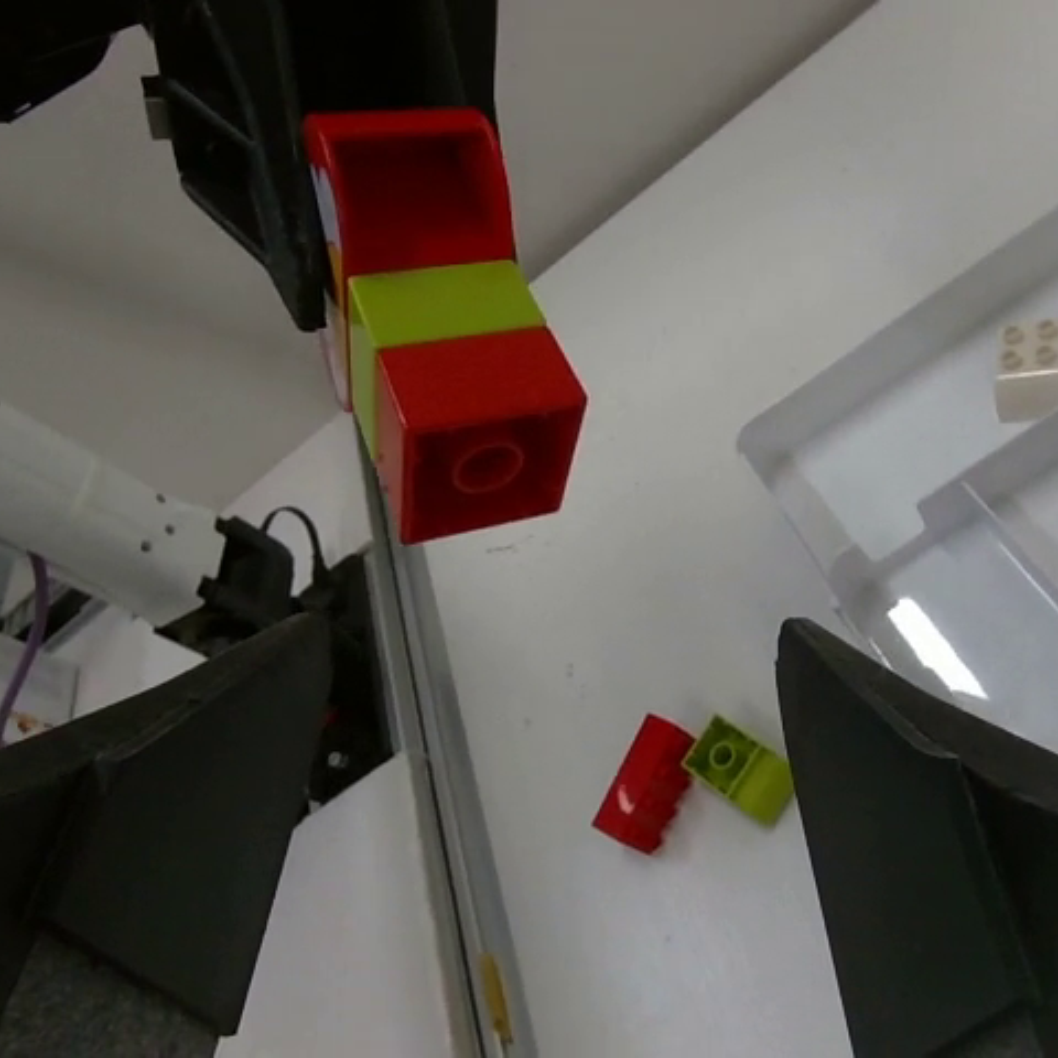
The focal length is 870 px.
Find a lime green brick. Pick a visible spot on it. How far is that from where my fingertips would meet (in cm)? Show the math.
Where the fingertips would meet: pixel (549, 634), depth ≈ 14.9 cm
Lime green brick: pixel (728, 761), depth ≈ 42.9 cm
Forward = object depth − fingertip depth = 42.9 − 14.9 = 28.0 cm
Right of the fingertips ≈ 7.8 cm
Down from the fingertips ≈ 10.0 cm
Straight-line distance = √(forward² + right² + down²) = √(28.0² + 7.8² + 10.0²) = 30.7 cm
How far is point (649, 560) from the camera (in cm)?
53.7
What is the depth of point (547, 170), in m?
0.745
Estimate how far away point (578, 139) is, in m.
0.735
